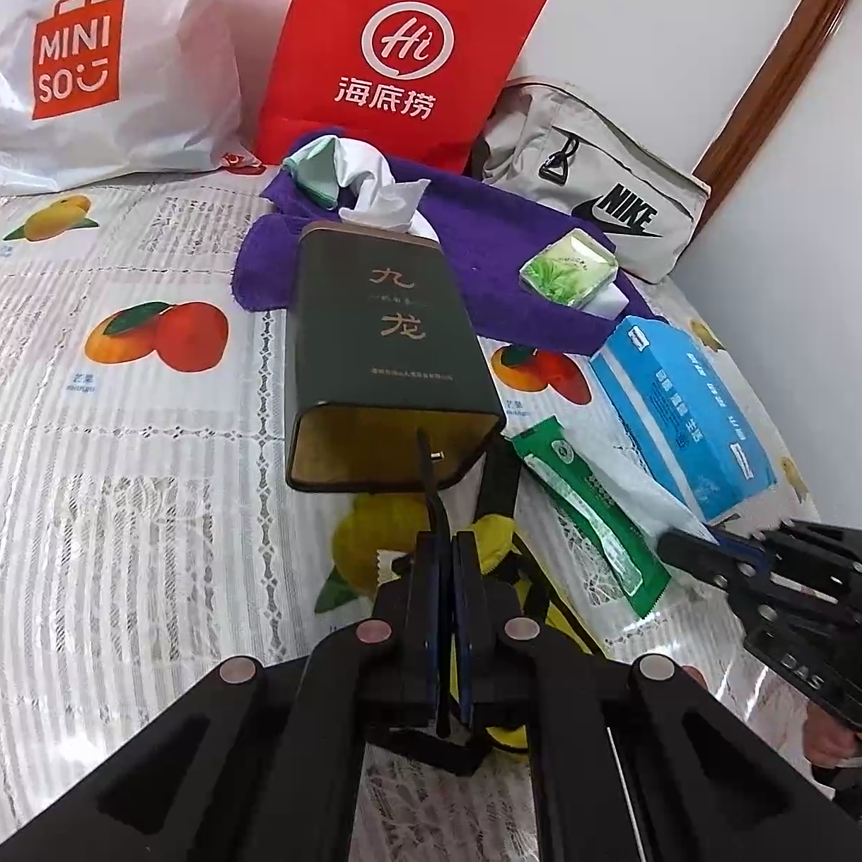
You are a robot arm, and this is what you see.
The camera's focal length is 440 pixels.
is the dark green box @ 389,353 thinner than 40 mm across No.
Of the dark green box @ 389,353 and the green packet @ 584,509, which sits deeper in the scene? green packet
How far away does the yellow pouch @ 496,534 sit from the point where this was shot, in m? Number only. 0.175
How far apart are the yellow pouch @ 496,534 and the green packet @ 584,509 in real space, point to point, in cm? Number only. 7.5
